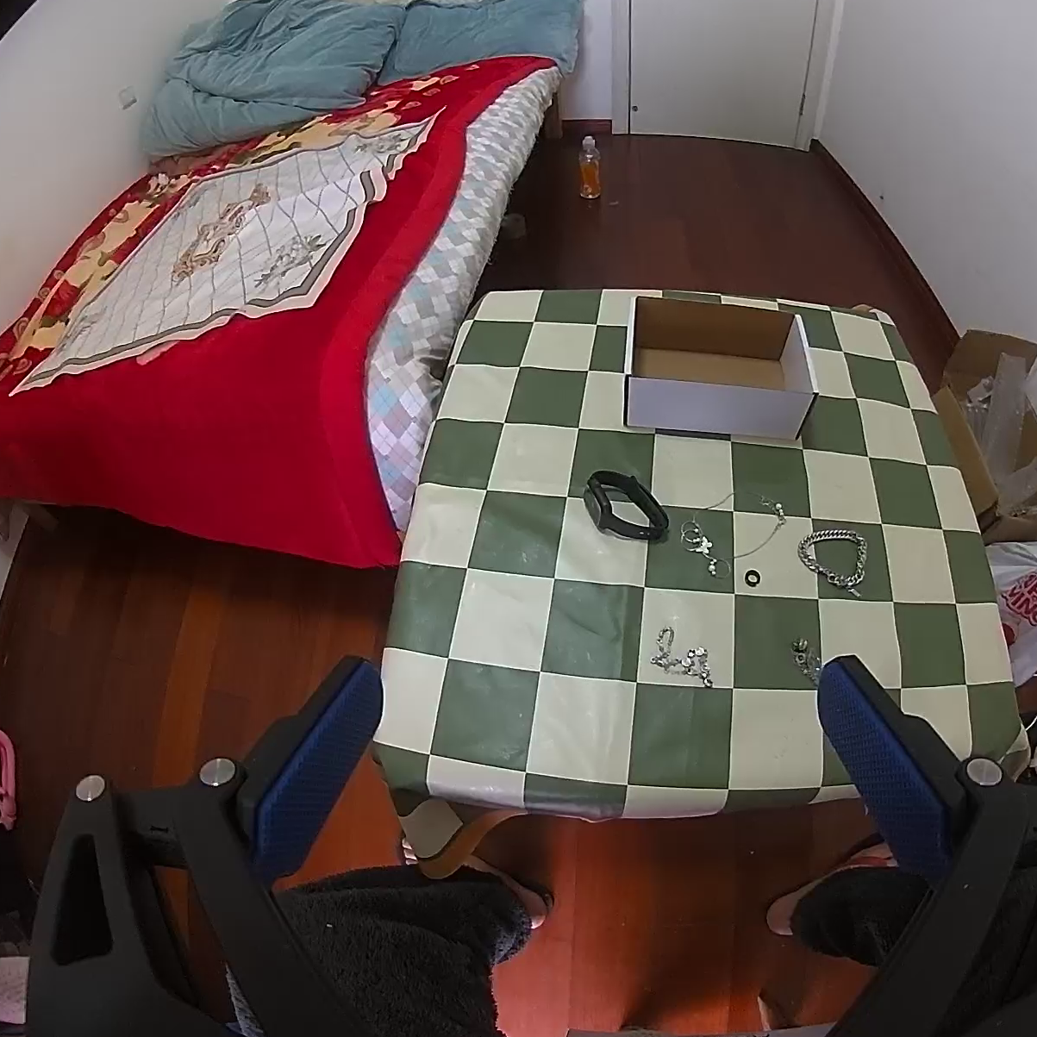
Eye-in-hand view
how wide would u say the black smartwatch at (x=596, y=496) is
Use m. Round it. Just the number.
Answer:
0.07
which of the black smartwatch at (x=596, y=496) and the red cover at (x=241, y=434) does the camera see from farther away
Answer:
red cover
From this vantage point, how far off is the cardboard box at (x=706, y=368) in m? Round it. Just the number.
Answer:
0.56
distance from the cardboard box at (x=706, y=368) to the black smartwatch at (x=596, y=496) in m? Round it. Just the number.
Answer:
0.22
